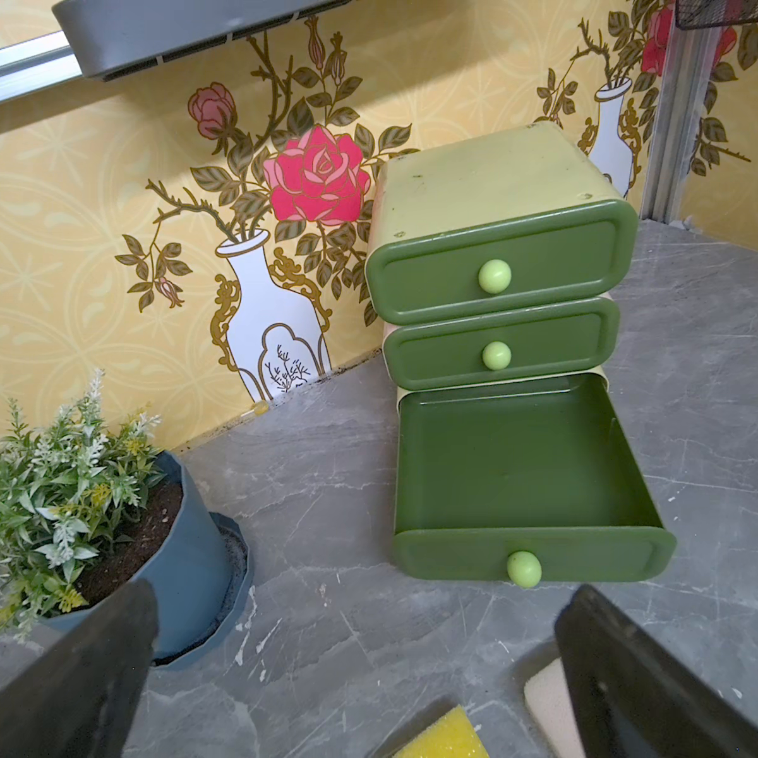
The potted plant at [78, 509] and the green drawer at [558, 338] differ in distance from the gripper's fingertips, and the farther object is the green drawer.
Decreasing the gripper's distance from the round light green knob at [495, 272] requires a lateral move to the right.
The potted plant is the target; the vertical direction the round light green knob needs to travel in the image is down.
